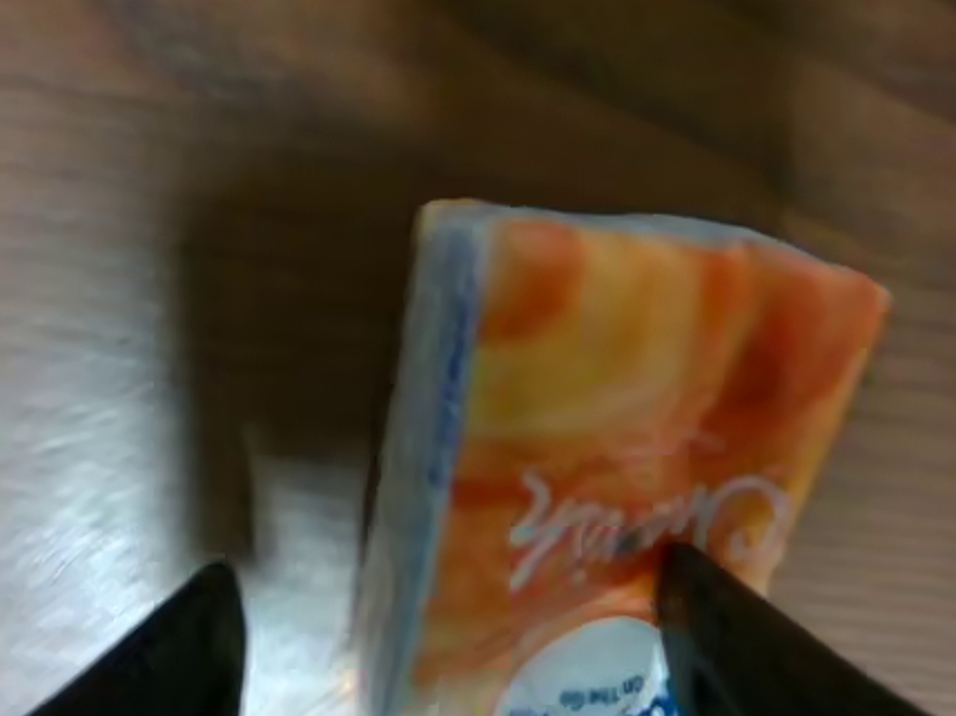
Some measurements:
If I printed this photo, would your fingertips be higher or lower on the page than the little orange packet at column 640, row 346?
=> lower
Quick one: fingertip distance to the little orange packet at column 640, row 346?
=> 0.045 m
